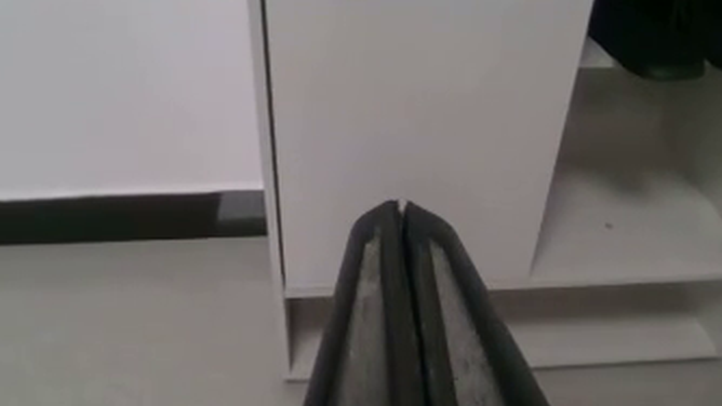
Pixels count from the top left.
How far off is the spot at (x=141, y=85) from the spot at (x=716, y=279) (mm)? about 690 mm
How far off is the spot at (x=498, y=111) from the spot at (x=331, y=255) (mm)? about 202 mm
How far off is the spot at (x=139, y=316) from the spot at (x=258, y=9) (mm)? about 502 mm
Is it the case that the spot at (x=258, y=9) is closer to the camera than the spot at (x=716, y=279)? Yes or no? yes
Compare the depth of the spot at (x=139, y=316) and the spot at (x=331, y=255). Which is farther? the spot at (x=139, y=316)
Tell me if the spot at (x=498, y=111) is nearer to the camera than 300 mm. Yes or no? no
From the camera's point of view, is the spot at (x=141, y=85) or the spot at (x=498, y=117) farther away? the spot at (x=141, y=85)
